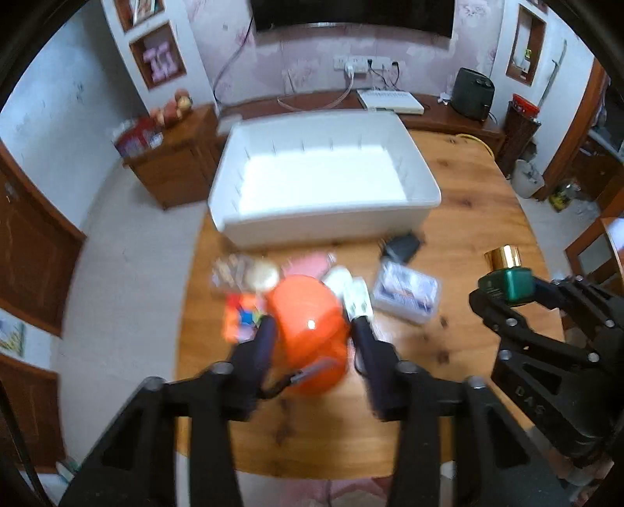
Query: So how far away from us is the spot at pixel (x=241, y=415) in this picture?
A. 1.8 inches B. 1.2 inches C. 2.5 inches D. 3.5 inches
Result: C.
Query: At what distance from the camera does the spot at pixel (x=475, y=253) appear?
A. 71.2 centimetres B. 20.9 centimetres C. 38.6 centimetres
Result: C.
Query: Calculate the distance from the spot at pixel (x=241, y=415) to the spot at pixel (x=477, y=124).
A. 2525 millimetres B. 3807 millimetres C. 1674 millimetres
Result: C.
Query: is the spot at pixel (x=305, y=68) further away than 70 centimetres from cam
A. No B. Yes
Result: B.
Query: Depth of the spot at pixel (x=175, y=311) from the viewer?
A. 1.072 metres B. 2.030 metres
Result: A.
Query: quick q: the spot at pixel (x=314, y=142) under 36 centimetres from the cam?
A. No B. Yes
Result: A.
